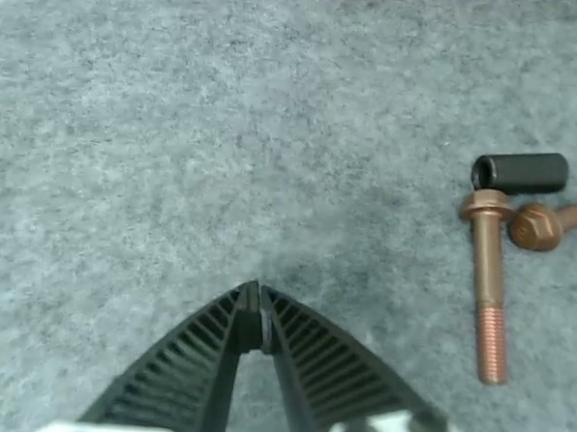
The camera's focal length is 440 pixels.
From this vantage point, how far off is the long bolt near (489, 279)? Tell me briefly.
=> Approximately 16.8 cm.
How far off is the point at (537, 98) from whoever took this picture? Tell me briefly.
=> 22.1 cm.
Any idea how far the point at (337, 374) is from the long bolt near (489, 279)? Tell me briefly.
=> Somewhere around 10.6 cm.
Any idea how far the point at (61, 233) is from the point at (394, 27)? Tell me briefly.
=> They're about 19.2 cm apart.
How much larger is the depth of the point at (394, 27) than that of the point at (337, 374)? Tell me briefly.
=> It's 14.9 cm deeper.
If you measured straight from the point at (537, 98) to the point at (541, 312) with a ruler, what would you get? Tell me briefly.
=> About 11.1 cm.
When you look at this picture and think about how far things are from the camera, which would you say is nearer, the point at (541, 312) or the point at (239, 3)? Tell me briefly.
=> That's the point at (541, 312).
